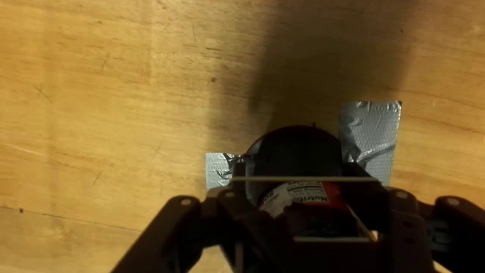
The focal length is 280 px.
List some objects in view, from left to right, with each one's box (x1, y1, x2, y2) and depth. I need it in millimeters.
1. silver duct tape piece: [206, 153, 240, 190], 257 mm
2. silver duct tape piece: [340, 101, 401, 186], 239 mm

